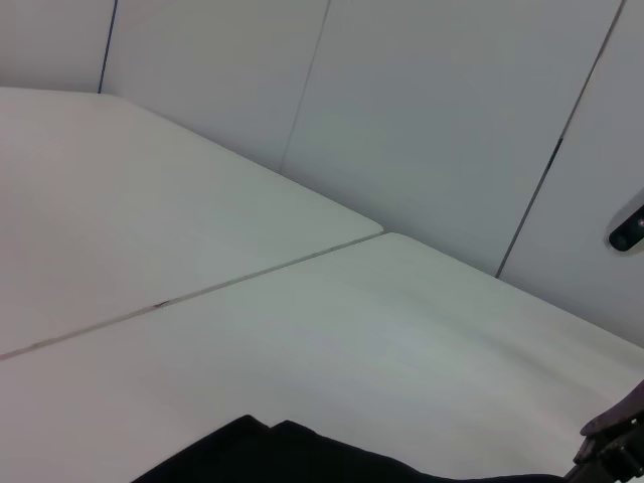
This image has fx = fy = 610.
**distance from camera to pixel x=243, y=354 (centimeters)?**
46.3

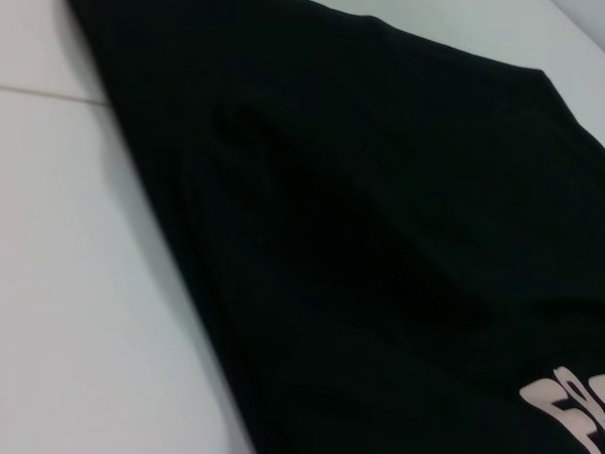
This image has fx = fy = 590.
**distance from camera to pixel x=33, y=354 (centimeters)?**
20.2

